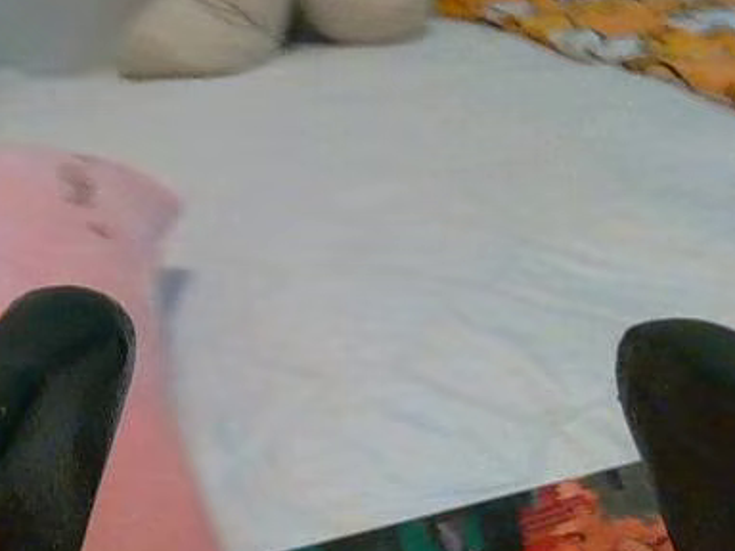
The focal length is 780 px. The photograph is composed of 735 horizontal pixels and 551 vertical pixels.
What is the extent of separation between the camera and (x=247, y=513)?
0.338 m

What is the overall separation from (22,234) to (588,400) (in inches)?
10.95

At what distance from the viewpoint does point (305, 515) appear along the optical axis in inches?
13.26

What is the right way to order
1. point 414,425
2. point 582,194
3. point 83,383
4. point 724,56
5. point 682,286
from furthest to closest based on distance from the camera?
point 724,56
point 582,194
point 682,286
point 414,425
point 83,383

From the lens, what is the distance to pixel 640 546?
1.011 ft

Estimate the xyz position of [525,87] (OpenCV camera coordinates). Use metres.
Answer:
(0.180, -0.218, 0.910)

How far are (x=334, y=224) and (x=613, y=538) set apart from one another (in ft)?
1.152

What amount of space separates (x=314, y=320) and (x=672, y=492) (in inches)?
15.46

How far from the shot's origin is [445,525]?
32.4cm

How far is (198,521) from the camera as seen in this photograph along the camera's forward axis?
217 mm

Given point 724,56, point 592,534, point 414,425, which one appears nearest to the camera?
point 592,534

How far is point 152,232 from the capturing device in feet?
1.264

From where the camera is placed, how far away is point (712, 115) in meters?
0.787

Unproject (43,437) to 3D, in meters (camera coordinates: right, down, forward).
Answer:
(-0.031, 0.015, 0.072)

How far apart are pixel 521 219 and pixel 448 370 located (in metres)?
0.212

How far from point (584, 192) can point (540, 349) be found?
0.783 ft

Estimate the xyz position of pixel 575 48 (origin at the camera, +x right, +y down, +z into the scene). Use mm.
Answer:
(268, -295, 1029)

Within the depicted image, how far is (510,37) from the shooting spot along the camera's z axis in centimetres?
112.0

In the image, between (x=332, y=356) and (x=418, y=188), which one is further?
(x=418, y=188)

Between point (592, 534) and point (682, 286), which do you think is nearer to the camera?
point (592, 534)

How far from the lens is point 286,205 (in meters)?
0.649

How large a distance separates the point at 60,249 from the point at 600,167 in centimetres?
51.0

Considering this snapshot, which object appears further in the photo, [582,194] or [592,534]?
[582,194]
